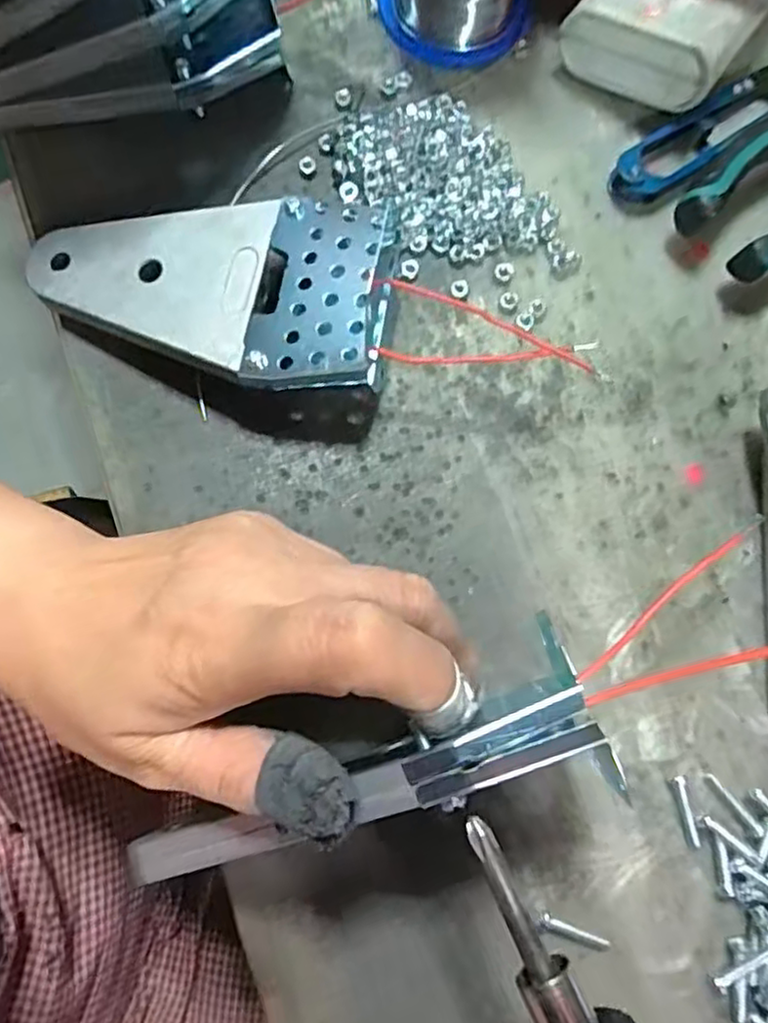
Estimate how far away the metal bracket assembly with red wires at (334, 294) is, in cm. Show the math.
Endpoints: (28, 260), (590, 369)
Physical span ~ 20.4 cm
Apparent span = sqrt((590 - 28)**2 + (369 - 260)**2) = 572 px
Focal length ~ 670 px
Depth = focal length * physical span / apparent span = 670 * 20.4 / 572 = 23.9 cm
